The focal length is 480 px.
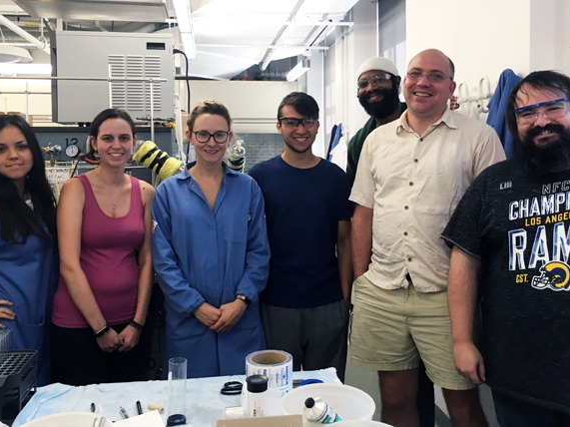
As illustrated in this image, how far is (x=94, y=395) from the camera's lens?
4.32 ft

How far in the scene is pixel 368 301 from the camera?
1824 millimetres

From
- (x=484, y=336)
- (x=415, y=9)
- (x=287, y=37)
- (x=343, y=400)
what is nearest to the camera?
(x=343, y=400)

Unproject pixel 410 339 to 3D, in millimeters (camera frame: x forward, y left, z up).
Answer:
(1781, -470, -471)

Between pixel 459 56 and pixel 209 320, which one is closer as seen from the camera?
pixel 209 320

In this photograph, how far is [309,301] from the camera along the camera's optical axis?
196 centimetres

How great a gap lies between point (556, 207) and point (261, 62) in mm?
6710

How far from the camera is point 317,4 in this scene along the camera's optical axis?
15.4 ft

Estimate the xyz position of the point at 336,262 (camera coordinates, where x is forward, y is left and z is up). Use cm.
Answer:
(206, -22, -21)

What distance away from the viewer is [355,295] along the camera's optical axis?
1.91 m

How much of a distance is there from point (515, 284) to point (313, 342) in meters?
0.87

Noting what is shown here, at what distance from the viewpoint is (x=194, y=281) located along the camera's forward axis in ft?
6.18

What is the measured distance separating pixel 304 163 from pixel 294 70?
4.80 m

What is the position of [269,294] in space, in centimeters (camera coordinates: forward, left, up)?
(201, 7, -34)

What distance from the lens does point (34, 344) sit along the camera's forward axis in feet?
5.88

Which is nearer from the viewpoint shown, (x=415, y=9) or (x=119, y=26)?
(x=415, y=9)

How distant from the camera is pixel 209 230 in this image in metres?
1.89

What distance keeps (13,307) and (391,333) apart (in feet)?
4.49

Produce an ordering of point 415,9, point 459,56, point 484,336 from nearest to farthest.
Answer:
point 484,336 → point 459,56 → point 415,9

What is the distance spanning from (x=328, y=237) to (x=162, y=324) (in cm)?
100

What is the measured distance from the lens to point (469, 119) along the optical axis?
177 cm

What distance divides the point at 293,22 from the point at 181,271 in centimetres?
396
